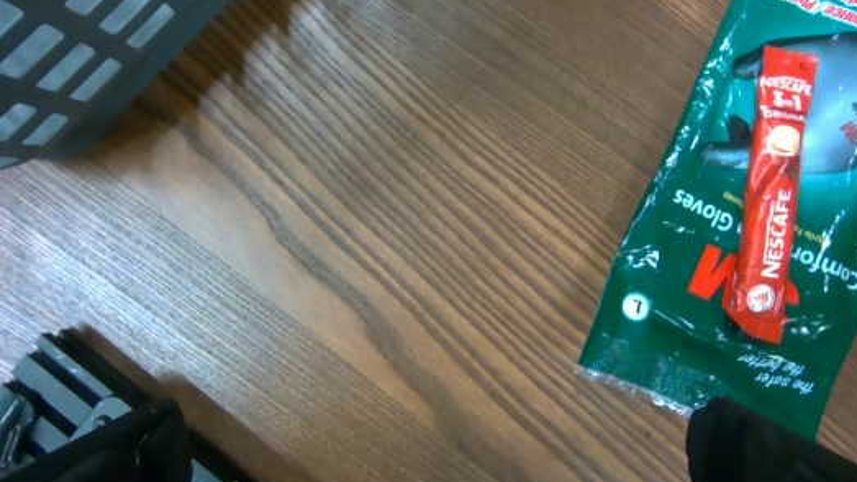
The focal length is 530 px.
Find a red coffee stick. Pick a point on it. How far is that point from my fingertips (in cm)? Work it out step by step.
Where the fingertips would meet: pixel (442, 427), depth ≈ 9.5 cm
Red coffee stick: pixel (752, 304), depth ≈ 28.0 cm
Ahead = object depth − fingertip depth = 28.0 − 9.5 = 18.5 cm
Right of the fingertips ≈ 16.2 cm
Down from the fingertips ≈ 0.1 cm
Distance = √(ahead² + right² + down²) = √(18.5² + 16.2² + 0.1²) = 24.6 cm
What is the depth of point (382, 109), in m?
0.302
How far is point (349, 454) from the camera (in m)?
0.295
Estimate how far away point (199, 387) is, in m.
0.295
